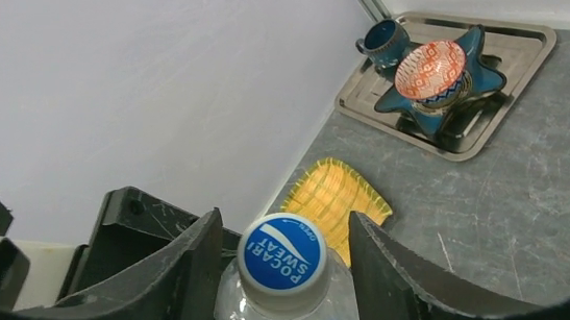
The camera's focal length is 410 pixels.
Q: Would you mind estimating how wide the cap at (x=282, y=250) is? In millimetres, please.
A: Approximately 27 mm.
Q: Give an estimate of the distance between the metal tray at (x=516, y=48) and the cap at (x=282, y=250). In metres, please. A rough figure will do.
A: roughly 0.67 m
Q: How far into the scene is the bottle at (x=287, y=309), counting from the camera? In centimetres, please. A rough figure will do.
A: It's about 13 cm away.
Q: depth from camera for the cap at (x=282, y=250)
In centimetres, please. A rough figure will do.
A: Roughly 13 cm from the viewpoint.
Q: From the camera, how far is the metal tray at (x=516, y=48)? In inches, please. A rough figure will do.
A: 26 in.
